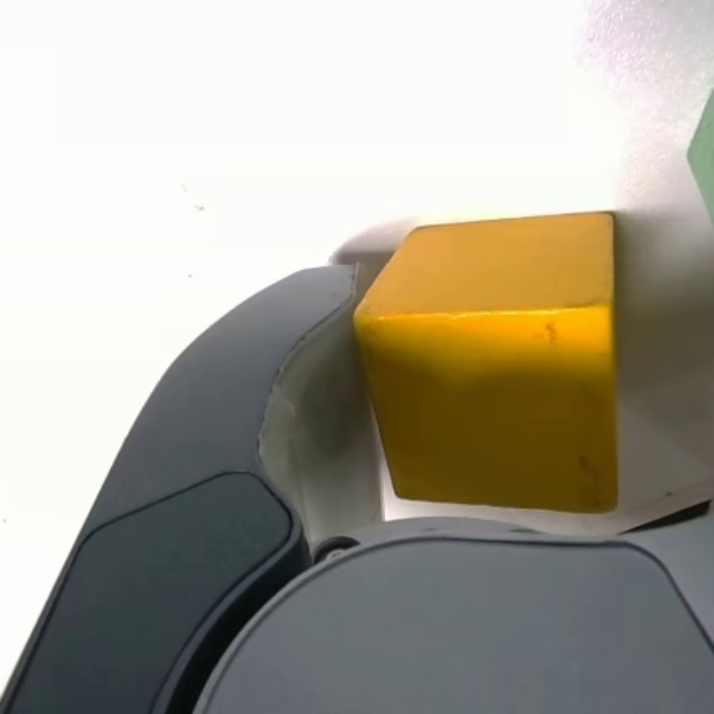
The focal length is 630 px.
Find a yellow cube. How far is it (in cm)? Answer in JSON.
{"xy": [485, 320], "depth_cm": 9.5}
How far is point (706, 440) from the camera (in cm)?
13.8
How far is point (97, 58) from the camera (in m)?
0.138
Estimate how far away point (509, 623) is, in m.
0.053
